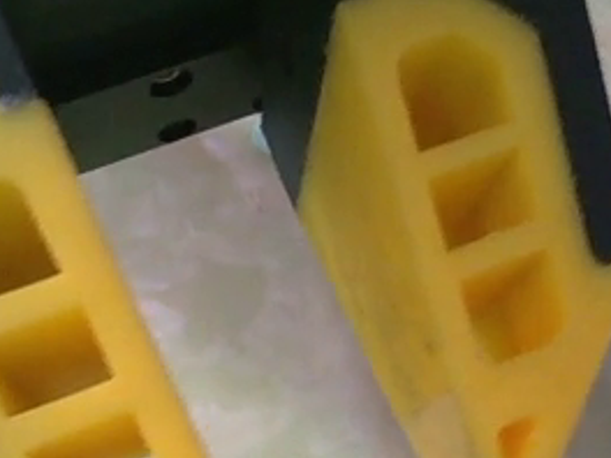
> If I'm looking through this camera, how far away is pixel [579, 163]?
(A) 14.6 centimetres
(B) 9.7 centimetres
B
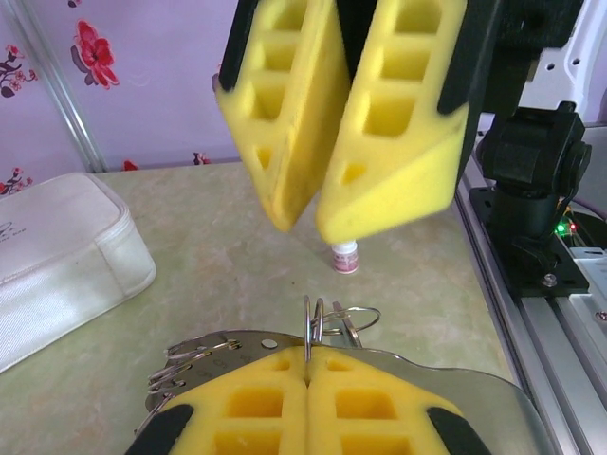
> If I'm looking through this camera, how far away is pixel [0, 222]?
(A) 210.6 centimetres
(B) 454.8 centimetres
(C) 97.5 centimetres
(D) 45.1 centimetres
D
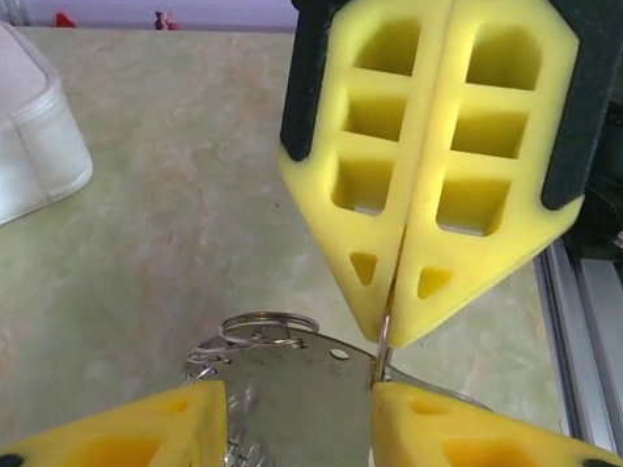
> If I'm looking through this camera, how far away is pixel [98, 238]?
(A) 70.7 centimetres
(B) 40.6 centimetres
(C) 23.3 centimetres
(D) 123.1 centimetres
B
